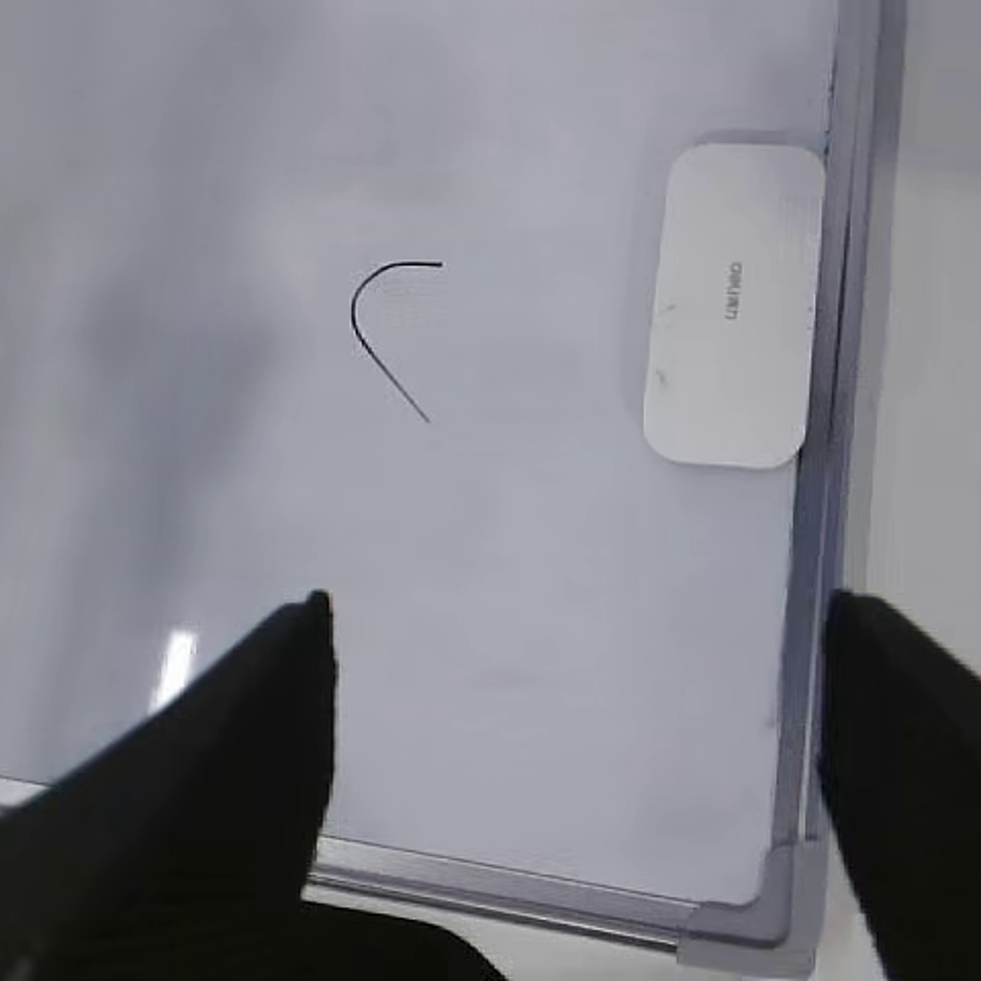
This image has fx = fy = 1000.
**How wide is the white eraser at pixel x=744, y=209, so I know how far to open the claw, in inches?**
~2.4 inches

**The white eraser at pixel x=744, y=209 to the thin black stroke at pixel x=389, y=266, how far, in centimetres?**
~15.8 centimetres

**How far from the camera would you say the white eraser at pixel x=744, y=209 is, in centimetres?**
~39.2 centimetres

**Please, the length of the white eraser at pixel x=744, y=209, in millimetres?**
~130 millimetres

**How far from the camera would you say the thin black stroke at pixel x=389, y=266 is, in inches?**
~17.5 inches

